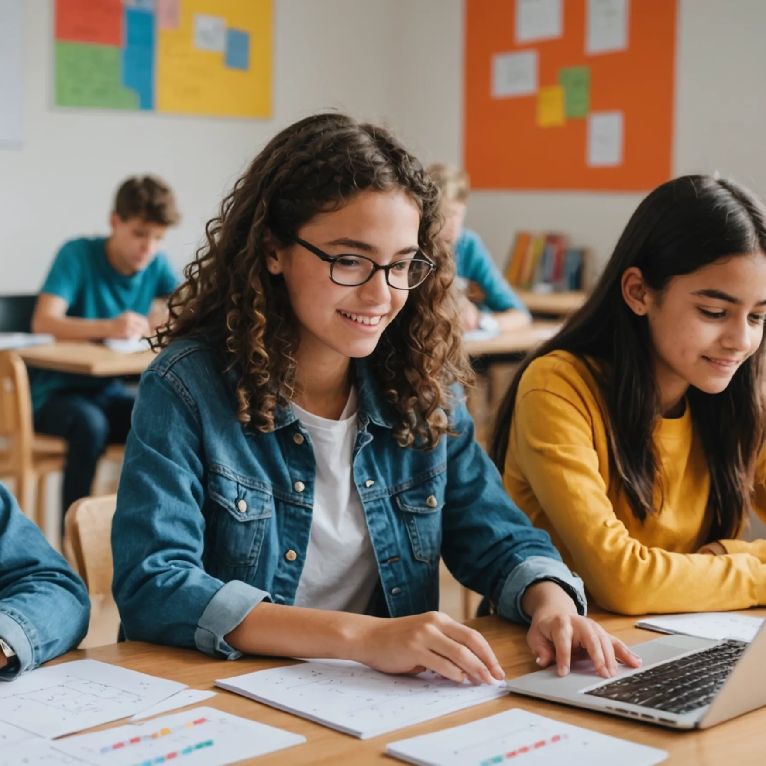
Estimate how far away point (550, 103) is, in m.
5.301
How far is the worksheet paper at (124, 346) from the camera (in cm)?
387.7
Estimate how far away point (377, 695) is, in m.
1.169
